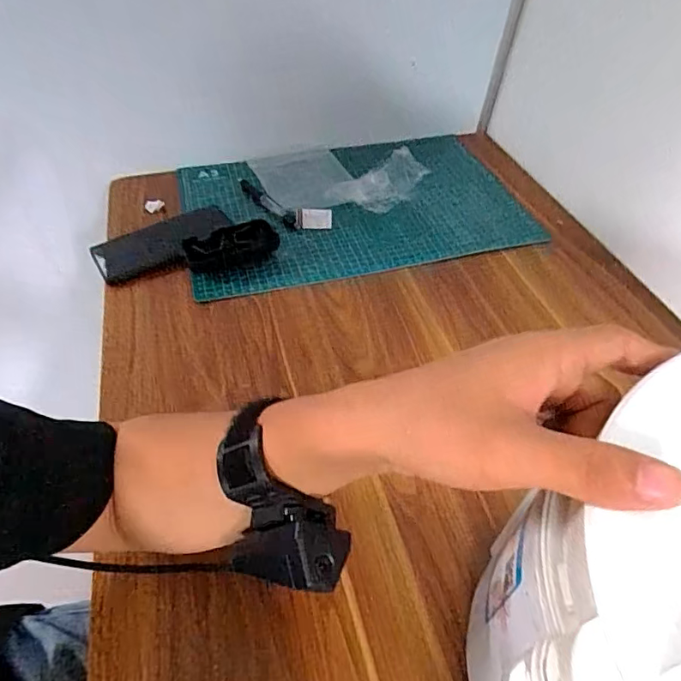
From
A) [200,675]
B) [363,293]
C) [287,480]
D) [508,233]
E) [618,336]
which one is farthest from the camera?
[508,233]

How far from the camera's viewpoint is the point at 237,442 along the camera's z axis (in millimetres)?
268

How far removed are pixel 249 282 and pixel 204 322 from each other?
0.077m

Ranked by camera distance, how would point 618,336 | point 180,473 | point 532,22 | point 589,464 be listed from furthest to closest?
point 532,22, point 180,473, point 618,336, point 589,464

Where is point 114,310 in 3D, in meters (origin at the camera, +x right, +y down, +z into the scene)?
(-0.243, -0.032, 0.545)

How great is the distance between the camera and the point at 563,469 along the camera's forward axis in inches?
6.76

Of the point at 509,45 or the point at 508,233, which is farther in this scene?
the point at 509,45

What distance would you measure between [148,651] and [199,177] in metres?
0.588

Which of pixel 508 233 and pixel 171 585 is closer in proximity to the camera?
pixel 171 585

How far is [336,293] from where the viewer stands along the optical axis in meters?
0.566

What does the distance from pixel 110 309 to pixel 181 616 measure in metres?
0.333

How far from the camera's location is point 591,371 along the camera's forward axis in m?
0.216

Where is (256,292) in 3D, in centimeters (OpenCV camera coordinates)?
(-9.5, -5.3, 56.7)

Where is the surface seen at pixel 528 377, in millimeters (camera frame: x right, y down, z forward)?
(73, 15, 197)

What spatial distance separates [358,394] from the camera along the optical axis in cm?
22.8

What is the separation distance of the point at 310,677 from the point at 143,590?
0.418 ft

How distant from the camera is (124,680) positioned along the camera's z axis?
12.57 inches

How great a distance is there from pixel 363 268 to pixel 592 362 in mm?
400

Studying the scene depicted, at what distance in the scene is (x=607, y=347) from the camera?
21.1 cm

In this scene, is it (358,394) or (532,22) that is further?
(532,22)

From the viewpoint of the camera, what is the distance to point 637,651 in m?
0.149

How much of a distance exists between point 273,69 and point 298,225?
0.598 ft

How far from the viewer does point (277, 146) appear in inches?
29.97
